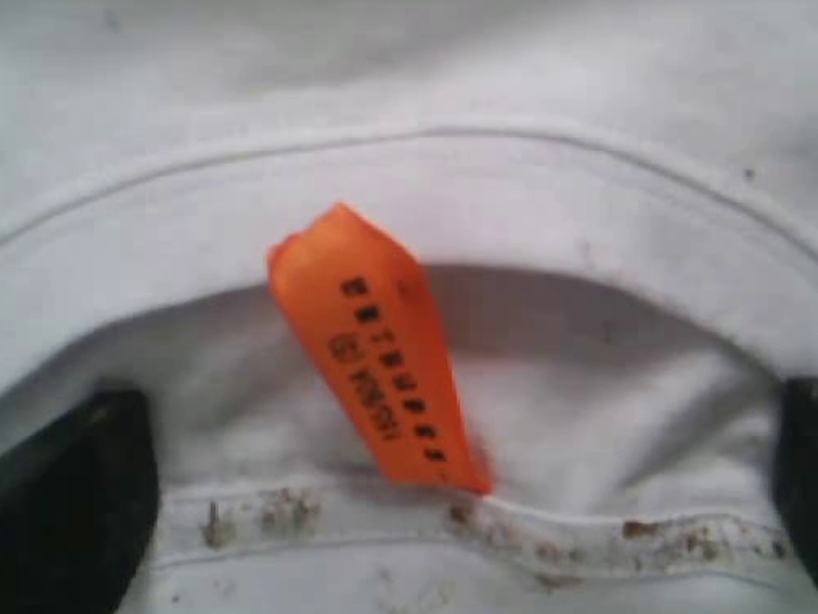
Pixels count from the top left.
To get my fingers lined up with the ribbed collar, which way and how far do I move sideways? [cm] right by 0.1
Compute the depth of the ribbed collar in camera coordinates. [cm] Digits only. 11.0
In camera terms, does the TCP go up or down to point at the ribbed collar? up
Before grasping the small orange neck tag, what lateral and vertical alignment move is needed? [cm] left by 1.2, up by 1.8
